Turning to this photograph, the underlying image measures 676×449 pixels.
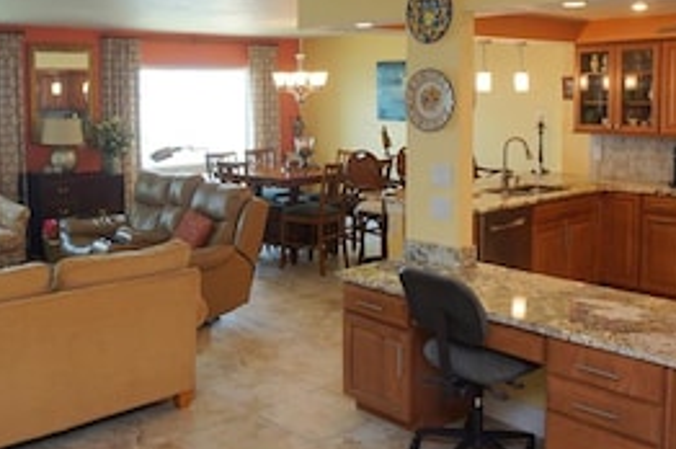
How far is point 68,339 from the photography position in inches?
153

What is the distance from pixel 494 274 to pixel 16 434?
2.58 meters

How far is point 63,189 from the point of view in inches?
328

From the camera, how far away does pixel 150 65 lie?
953 cm

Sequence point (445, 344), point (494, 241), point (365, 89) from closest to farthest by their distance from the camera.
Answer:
point (445, 344)
point (494, 241)
point (365, 89)

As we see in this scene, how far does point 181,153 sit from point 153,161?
494 mm

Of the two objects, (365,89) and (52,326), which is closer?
(52,326)

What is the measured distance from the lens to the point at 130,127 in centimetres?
914

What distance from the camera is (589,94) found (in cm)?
692

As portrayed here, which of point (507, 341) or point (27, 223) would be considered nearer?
point (507, 341)

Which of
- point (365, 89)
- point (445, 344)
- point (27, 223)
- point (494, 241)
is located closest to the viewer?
point (445, 344)

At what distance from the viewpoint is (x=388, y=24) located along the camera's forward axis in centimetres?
457

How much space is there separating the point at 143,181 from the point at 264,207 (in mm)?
1973

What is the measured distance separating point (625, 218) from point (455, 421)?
309 cm

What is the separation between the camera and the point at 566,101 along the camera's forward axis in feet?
24.1

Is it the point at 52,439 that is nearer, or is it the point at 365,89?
the point at 52,439

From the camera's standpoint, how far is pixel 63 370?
12.8 feet

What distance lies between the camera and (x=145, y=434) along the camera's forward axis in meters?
4.10

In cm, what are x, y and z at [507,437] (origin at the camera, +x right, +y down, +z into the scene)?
(80, 101, 389)

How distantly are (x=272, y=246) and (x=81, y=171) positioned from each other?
2461 mm

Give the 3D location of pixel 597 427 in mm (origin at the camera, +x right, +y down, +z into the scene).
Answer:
(1043, 812, 3306)

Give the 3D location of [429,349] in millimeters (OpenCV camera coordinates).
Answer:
(413, 573, 3698)

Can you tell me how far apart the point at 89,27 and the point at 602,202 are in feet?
18.9
